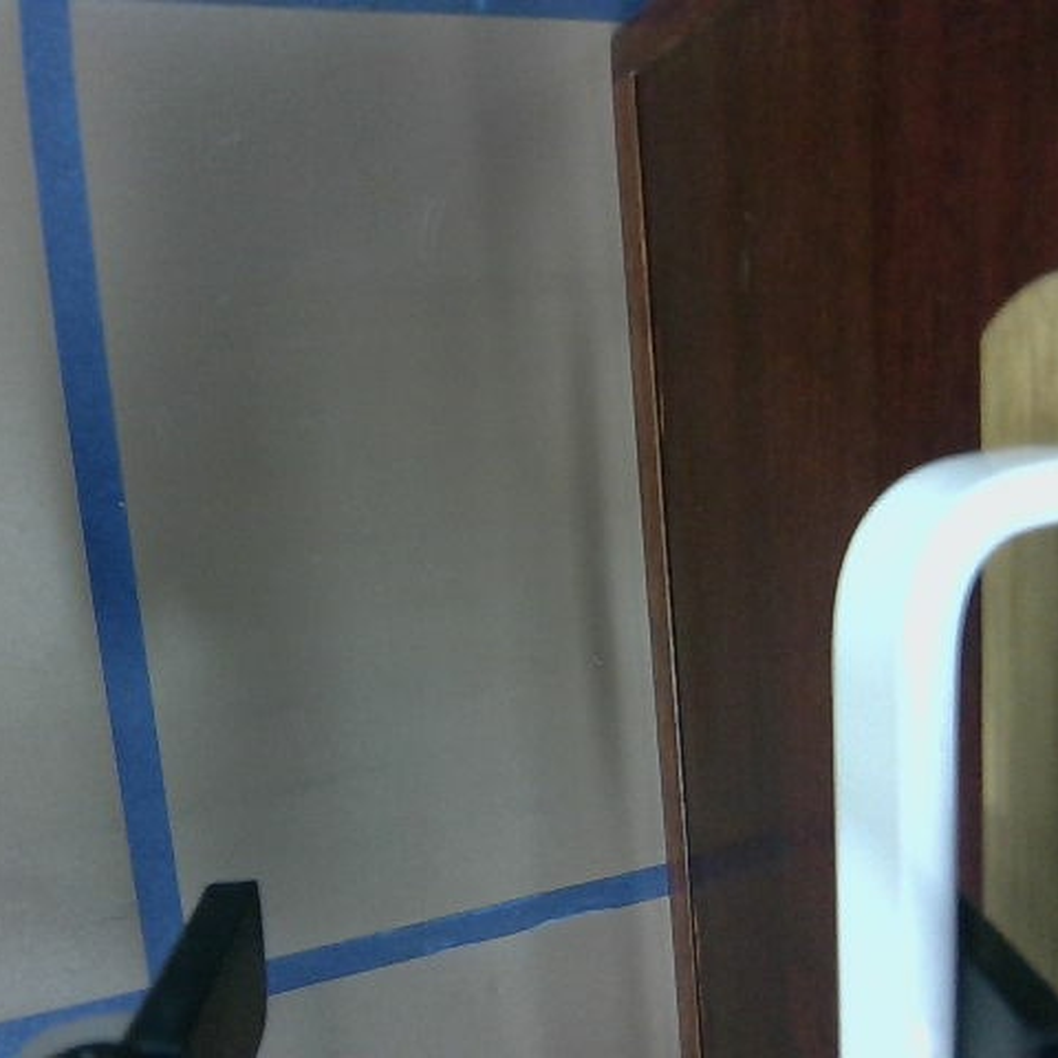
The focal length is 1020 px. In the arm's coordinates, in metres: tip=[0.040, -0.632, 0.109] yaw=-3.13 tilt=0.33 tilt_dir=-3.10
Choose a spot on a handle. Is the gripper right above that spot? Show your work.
Handle: at (900, 750)
Where the gripper would land: (396, 714)
Gap right in the image ≈ 0.029 m
Gap up in the image ≈ 0.033 m (measured parallel to the ground, though from here the point appears below the landing spot)
Image right, in the arm's axes = (cos(yaw), sin(yaw)) = (cos(-3.13), sin(-3.13)) = (-1.000, -0.012)
Image up, in the arm's axes = (-sin(yaw), cos(yaw)) = (0.012, -1.000)
Move = gap right * image right + gap up * image up = 0.029 * (-1.000, -0.012) + 0.033 * (0.012, -1.000) = (-0.029, -0.033) m
Goal = tip + move = (0.040, -0.632) + (-0.029, -0.033) = (0.011, -0.665) m
Length of the move = sqrt((-0.029)^2 + (-0.033)^2) = 0.044 m
Lined up (within 0.02 m)? 0.044 >= 0.02, so no
